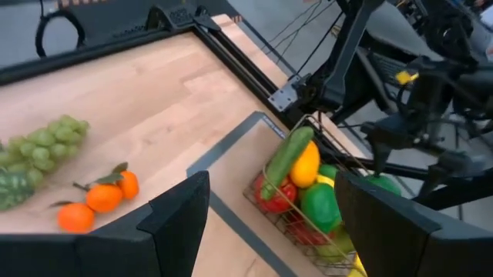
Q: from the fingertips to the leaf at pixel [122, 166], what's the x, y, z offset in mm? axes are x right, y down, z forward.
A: (-203, 20, 269)
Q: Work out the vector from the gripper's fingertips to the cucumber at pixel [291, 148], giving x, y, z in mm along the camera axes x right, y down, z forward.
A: (68, -5, 343)
